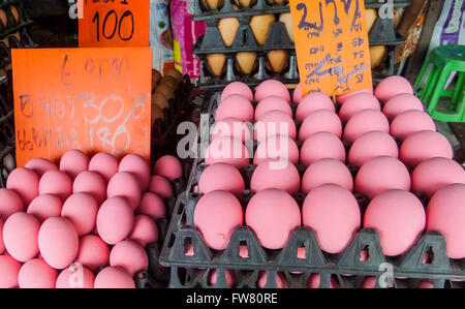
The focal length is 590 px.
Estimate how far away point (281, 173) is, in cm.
62.1
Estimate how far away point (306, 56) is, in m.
0.732
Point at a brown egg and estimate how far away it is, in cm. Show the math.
Location: (261, 27)
Opposite edges: (257, 42), (266, 14)
Span in pixels = sqrt((266 - 257)^2 + (42 - 14)^2) = 29 px
Physical span ≈ 3.9 cm
Depth = focal length * physical span / span in pixels = 590 * 3.9 / 29 = 79.3 cm
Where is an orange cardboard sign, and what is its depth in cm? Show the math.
Location: (82, 101)
Opposite edges: (14, 106), (150, 96)
Span in pixels = sqrt((150 - 14)^2 + (106 - 96)^2) = 136 px
Physical span ≈ 16.9 cm
Depth = focal length * physical span / span in pixels = 590 * 16.9 / 136 = 73.3 cm
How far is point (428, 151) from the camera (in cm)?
64.7
